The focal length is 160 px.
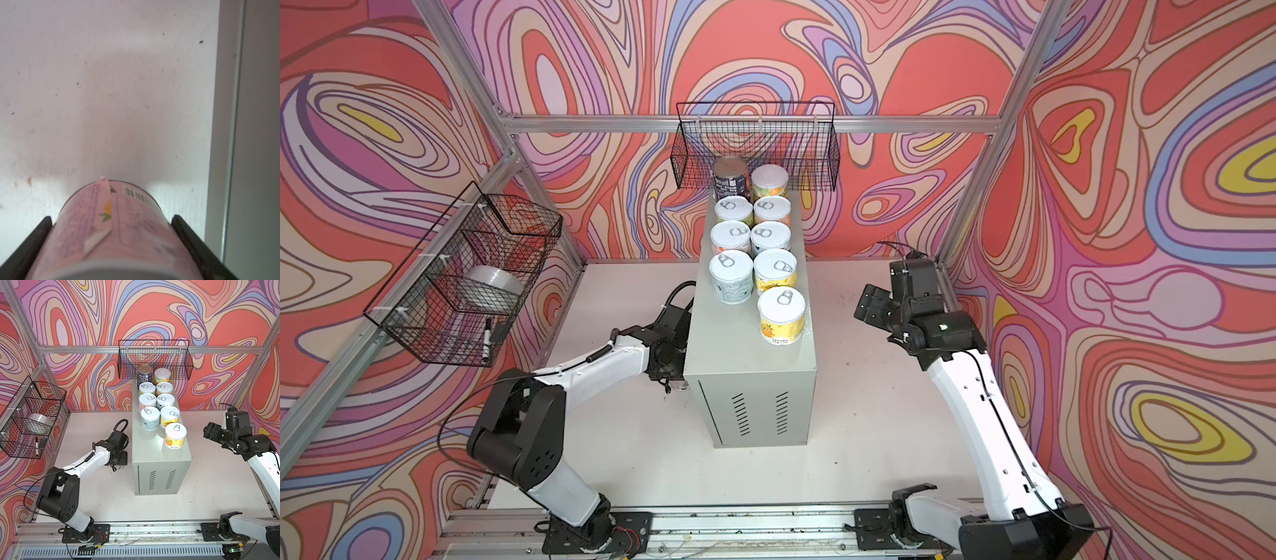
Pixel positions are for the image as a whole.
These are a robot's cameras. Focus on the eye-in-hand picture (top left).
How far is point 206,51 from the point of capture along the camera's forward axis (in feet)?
0.435

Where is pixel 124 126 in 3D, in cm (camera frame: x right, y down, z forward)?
(-1.3, -1.1, 12.9)

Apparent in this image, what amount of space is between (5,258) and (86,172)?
0.110m

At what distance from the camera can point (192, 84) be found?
0.134 metres

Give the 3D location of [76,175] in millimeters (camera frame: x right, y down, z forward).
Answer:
(-55, 28, 127)

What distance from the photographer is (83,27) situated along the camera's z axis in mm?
112

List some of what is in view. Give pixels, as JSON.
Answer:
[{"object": "pink can", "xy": [126, 230]}]

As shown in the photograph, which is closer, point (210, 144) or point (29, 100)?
point (29, 100)

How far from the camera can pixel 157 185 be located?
5.48 inches

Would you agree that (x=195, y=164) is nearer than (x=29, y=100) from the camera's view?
No

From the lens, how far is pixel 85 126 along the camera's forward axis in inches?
4.82

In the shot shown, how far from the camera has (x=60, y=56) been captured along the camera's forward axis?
11.2cm

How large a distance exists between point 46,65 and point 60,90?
20mm

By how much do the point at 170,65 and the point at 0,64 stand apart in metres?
0.134

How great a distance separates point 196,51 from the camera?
13.1cm

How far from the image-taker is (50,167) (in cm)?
12.2

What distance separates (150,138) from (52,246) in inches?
3.83
